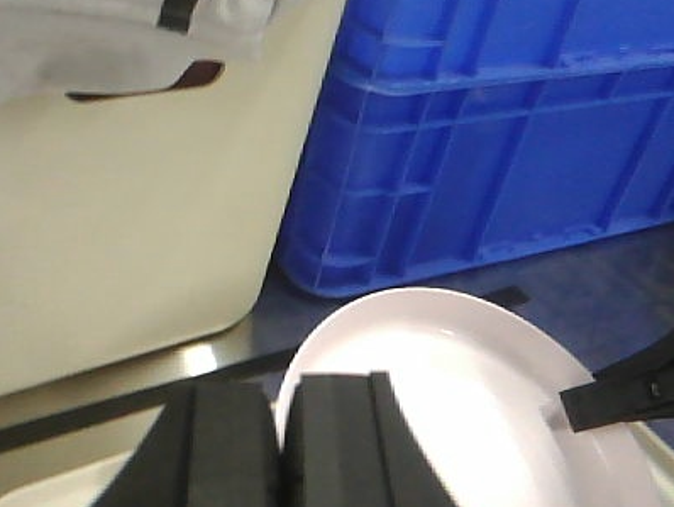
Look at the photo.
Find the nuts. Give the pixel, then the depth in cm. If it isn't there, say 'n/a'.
n/a
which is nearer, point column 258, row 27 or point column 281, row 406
Looks like point column 258, row 27.
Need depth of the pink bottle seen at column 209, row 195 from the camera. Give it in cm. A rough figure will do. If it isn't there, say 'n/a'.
n/a
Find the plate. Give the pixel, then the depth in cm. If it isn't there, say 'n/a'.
column 515, row 497, 40 centimetres
